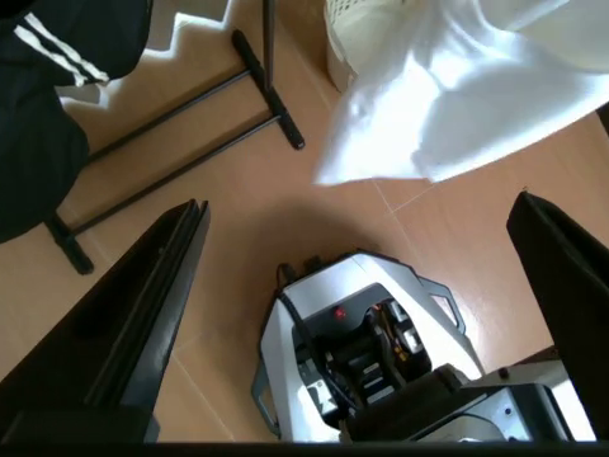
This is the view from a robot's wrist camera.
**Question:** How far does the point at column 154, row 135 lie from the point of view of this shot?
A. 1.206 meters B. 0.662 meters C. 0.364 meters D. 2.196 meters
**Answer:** A. 1.206 meters

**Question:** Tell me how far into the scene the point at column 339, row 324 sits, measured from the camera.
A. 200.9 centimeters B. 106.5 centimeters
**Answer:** B. 106.5 centimeters

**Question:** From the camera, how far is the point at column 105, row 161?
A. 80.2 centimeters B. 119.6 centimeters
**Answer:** B. 119.6 centimeters

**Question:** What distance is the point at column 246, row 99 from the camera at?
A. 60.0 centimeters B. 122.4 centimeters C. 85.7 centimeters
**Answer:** B. 122.4 centimeters

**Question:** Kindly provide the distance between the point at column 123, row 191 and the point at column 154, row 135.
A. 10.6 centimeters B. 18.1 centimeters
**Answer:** B. 18.1 centimeters

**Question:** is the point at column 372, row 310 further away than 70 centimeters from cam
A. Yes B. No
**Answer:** A. Yes

